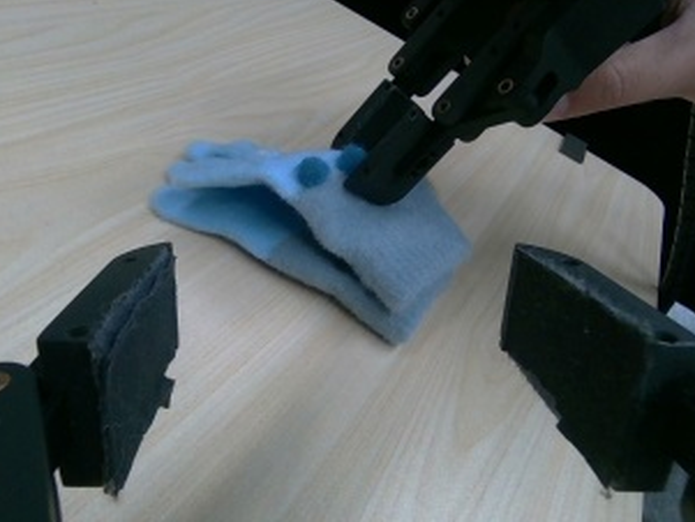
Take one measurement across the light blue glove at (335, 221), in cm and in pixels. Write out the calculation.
True size: about 13.7 cm
Endpoints: (192, 143), (447, 283)
Size in pixels = sqrt((447 - 192)^2 + (283 - 143)^2) = 291 px
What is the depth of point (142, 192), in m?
0.221
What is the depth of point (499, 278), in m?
0.264
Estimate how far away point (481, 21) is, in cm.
19.5
